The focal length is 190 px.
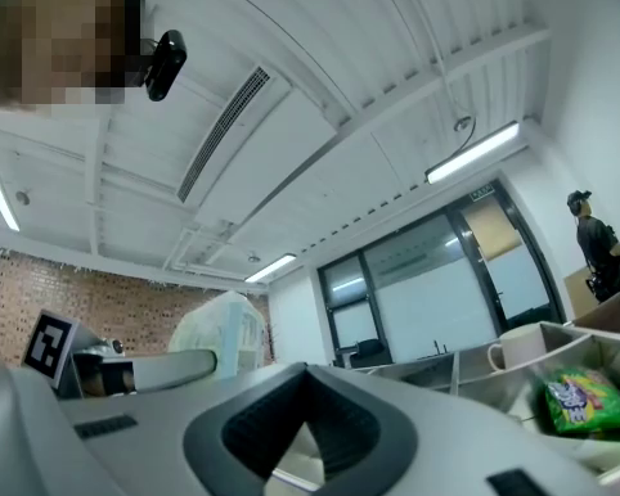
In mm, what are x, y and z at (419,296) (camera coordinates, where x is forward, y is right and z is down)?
(2719, 1710, 727)

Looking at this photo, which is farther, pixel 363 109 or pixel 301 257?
pixel 301 257

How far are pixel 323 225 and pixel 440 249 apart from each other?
6.306ft

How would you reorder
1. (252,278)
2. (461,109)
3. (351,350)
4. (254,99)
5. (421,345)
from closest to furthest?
1. (254,99)
2. (461,109)
3. (421,345)
4. (351,350)
5. (252,278)

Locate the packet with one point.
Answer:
(219,321)

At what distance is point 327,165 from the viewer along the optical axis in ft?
6.98

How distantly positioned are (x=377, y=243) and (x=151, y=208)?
3521 millimetres

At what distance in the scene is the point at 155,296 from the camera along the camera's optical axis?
112.03 inches

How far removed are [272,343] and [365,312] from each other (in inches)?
83.33

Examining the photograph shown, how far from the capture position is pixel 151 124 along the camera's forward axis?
1302 mm

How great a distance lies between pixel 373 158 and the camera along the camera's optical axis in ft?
7.14

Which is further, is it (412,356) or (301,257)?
(301,257)

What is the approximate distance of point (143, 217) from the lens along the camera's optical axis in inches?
82.64

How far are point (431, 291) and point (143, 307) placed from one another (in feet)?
15.47

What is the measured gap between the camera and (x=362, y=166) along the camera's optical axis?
225.5cm

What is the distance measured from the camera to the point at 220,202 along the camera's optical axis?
76.55 inches

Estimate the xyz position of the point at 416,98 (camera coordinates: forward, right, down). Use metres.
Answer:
(1.395, 0.936, -1.355)

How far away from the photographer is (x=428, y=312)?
255.8cm
